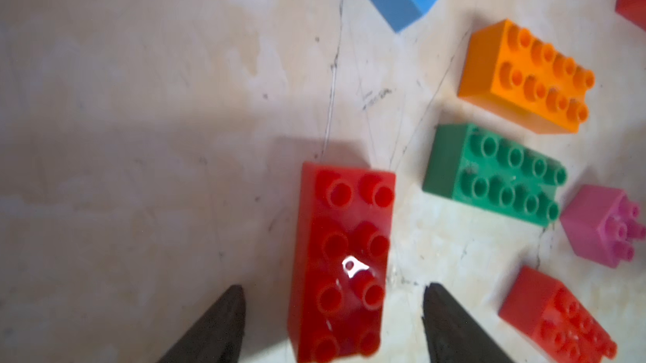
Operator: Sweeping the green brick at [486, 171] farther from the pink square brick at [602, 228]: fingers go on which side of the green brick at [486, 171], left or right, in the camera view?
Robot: Right
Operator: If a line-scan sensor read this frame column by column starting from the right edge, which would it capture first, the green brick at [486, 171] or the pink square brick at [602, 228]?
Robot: The pink square brick
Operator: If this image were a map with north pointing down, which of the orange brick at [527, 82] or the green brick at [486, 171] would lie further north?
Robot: The green brick
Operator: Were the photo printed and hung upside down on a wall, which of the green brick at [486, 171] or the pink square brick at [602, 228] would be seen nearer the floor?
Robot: The green brick
